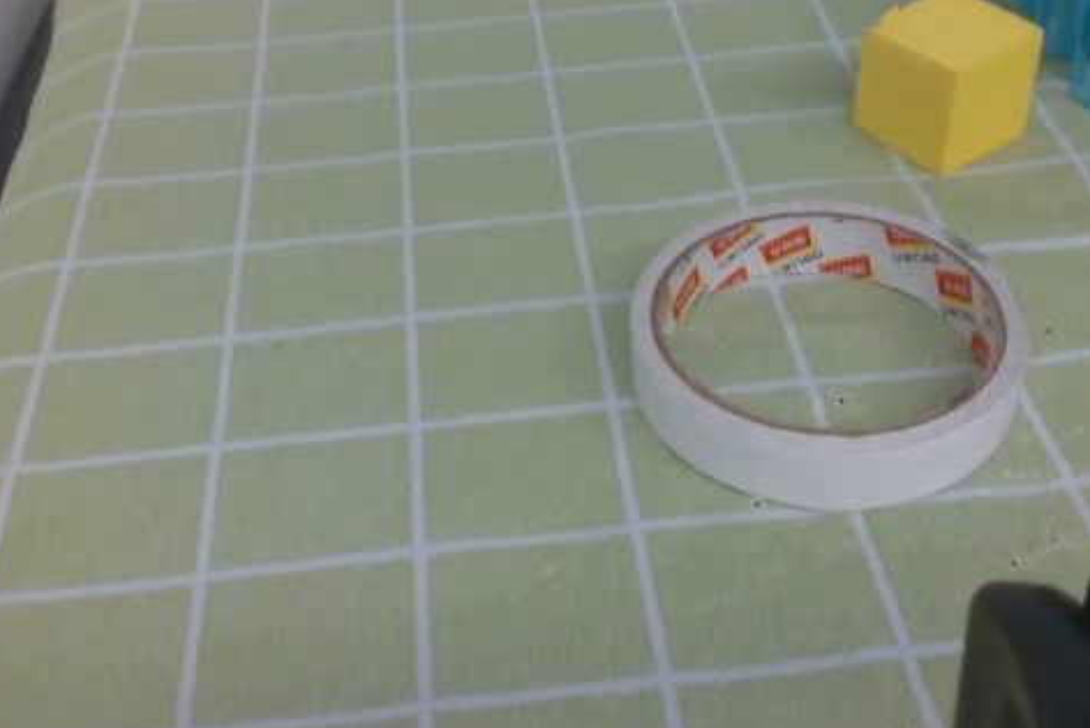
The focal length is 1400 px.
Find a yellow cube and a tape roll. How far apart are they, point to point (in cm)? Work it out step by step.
Yellow cube: at (947, 75), depth ≈ 39.4 cm
Tape roll: at (809, 468), depth ≈ 31.1 cm
Difference across the image ≈ 11.5 cm
Depth difference = 39.4 − 31.1 = 8.3 cm
Distance = √(difference across the image² + depth difference²) = √(11.5² + 8.3²) = 14.2 cm
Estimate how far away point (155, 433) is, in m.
0.350
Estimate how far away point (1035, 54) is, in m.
0.407
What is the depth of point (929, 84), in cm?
40.2
